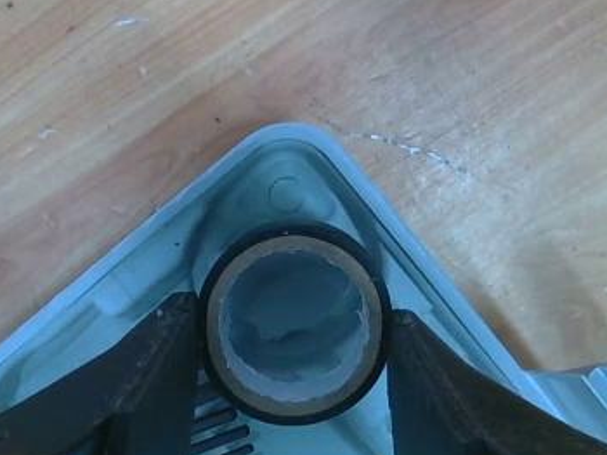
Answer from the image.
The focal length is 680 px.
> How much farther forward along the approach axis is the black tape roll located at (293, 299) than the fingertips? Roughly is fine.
1cm
